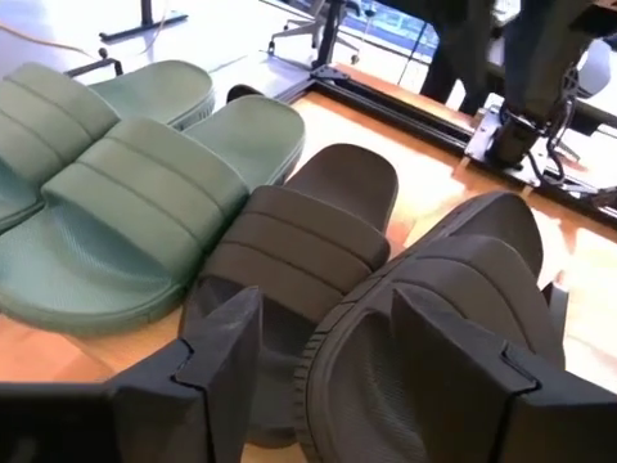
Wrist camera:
(1) To get to the black slide at 302,246 in this view, which way must the strap at 148,180 slide, left or right?
A: right
B: left
Solution: A: right
(2) is the strap at 148,180 narrow enough for a gripper opening of 7 inches?
A: Yes
B: No
Solution: A: Yes
